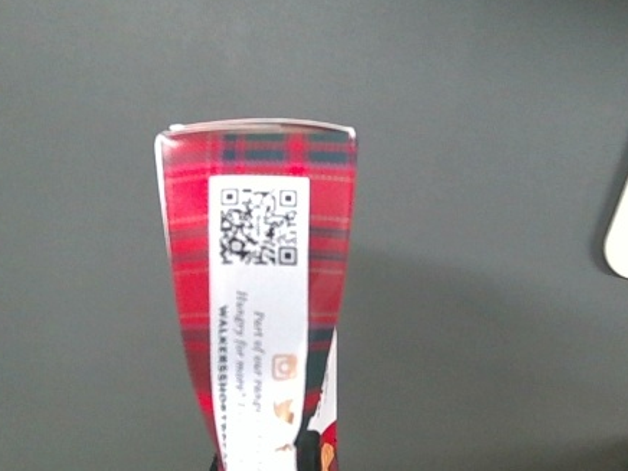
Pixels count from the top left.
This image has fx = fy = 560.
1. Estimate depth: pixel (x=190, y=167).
Its depth is about 0.103 metres.
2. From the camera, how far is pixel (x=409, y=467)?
Somewhere near 0.616 metres.
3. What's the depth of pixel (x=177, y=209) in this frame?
Its depth is about 0.105 metres.
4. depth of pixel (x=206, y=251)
It's roughly 0.103 metres from the lens.
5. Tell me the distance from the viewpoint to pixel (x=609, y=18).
The depth is 0.523 metres.
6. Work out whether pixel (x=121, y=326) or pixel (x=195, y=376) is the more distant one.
That would be pixel (x=121, y=326).
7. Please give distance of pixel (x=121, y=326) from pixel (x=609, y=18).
It comes to 0.561 metres.
